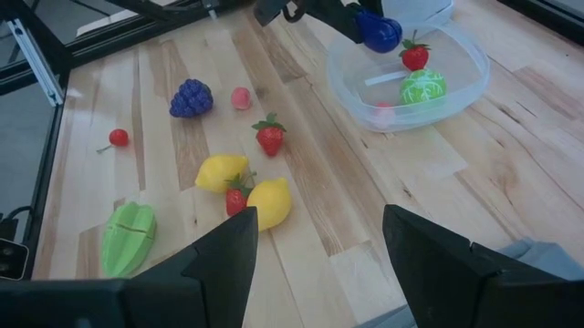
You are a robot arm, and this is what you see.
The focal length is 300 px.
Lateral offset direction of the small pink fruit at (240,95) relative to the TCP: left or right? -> It's left for the small pink fruit at (240,95).
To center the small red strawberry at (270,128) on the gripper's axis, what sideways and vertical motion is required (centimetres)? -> It's 3.8 centimetres left and 2.8 centimetres down in the gripper's frame.
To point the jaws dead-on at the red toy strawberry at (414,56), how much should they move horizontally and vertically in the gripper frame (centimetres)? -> In the end effector's frame, pointing the fingers straight at the red toy strawberry at (414,56) calls for a shift of 14.3 centimetres right and 5.5 centimetres up.
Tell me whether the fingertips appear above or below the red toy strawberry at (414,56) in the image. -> In the image, the fingertips are below the red toy strawberry at (414,56).
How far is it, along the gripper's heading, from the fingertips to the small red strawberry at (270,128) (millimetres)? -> 253 millimetres forward.
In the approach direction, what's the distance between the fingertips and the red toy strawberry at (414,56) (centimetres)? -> Something like 30.6 centimetres.
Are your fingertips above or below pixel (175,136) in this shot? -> The fingertips appear below pixel (175,136) in the shot.
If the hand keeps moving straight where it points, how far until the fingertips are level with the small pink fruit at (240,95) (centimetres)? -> 32.9 centimetres more.
